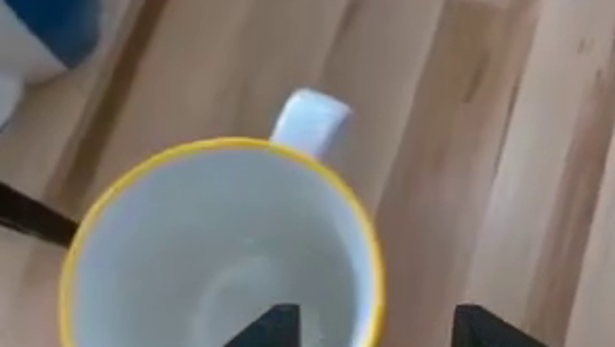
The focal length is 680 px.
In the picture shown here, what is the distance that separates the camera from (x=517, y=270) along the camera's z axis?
27.9cm

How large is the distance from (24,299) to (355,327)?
171mm

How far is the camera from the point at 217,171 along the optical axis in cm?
20.2

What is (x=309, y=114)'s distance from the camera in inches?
8.01

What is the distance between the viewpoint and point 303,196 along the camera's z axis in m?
0.203

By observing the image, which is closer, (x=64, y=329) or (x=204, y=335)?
(x=64, y=329)

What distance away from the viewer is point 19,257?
29.1 cm

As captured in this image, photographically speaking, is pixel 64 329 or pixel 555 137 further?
pixel 555 137

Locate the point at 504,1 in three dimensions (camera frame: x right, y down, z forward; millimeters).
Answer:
(93, -80, 322)

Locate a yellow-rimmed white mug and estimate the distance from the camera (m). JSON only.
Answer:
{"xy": [219, 280], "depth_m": 0.280}

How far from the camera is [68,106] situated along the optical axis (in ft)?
0.867

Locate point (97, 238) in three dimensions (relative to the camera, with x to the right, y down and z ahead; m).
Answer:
(-0.057, 0.018, 0.184)

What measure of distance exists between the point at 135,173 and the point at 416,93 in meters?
0.158

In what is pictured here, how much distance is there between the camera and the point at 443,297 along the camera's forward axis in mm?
277

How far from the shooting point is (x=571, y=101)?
30.3 centimetres

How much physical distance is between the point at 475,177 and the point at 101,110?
17.0 cm

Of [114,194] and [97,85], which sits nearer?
[114,194]
